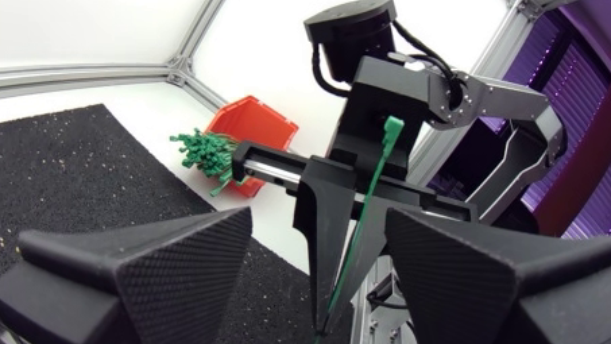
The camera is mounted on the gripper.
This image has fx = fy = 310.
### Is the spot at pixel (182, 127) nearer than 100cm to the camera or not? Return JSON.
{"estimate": true}

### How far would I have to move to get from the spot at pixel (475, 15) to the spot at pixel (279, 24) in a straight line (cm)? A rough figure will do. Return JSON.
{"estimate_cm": 53}

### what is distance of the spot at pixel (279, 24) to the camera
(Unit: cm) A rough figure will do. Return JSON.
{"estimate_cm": 75}

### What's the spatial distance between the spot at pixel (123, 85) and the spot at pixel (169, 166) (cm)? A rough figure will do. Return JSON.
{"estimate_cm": 30}

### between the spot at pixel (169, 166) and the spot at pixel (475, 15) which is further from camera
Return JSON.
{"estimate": "spot at pixel (475, 15)"}

